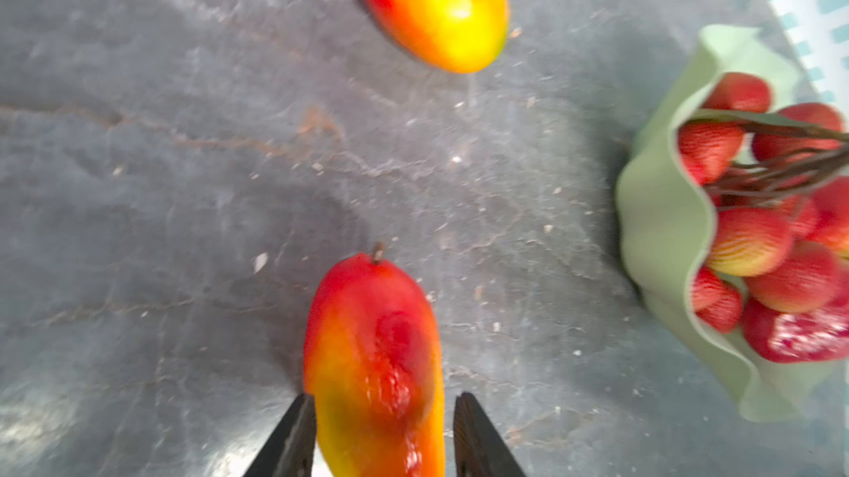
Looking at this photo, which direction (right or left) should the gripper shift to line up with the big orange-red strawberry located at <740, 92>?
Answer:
right
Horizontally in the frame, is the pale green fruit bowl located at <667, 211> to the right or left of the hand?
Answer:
right
